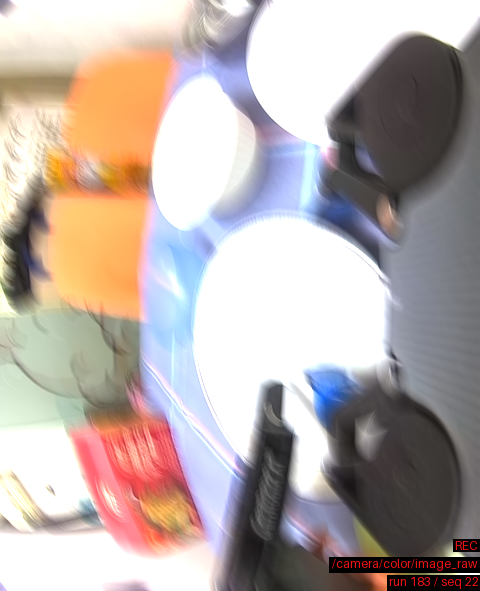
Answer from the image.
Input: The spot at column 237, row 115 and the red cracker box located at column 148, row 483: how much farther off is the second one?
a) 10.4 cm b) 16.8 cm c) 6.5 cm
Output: b
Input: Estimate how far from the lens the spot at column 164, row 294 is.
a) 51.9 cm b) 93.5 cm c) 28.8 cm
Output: c
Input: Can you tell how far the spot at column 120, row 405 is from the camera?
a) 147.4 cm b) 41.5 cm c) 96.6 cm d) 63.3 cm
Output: a
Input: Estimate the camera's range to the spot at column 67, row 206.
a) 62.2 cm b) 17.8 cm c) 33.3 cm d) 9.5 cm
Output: a
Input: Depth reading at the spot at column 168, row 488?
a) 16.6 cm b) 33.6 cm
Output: b
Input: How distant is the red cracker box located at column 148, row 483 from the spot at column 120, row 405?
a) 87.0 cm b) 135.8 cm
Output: b
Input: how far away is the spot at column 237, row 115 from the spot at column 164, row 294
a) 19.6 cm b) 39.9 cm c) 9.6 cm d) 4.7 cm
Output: a
